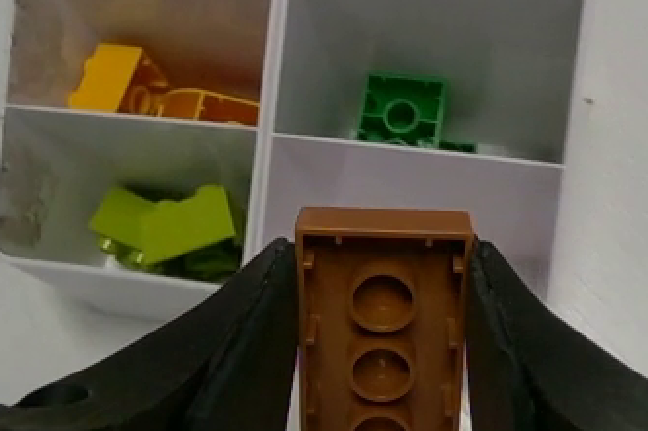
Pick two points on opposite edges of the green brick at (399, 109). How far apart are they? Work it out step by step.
Real size ≈ 3.1 cm
Endpoints: (361, 105), (443, 114)
Apparent size = √((443 − 361)² + (114 − 105)²) = 82 px
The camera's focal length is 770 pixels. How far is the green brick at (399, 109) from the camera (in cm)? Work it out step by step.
Distance = focal length × real size / apparent size = 770 × 3.1 / 82 = 29.1 cm
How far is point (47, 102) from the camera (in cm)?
27.9
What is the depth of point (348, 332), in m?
0.14
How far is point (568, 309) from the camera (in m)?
0.30
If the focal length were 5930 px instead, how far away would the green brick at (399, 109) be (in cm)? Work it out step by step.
Distance = focal length × real size / apparent size = 5930 × 3.1 / 82 = 224.2 cm
